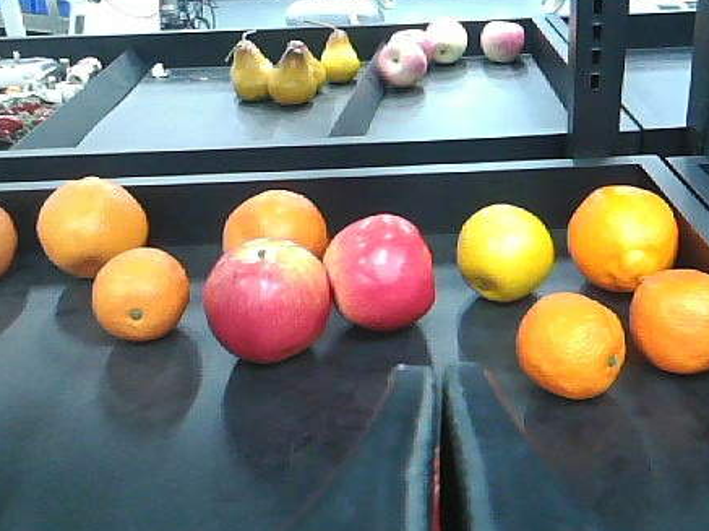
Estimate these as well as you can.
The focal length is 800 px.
- Is the yellow fruit at pixel (507, 250) more than 51 millimetres wide, edge to edge?
- yes
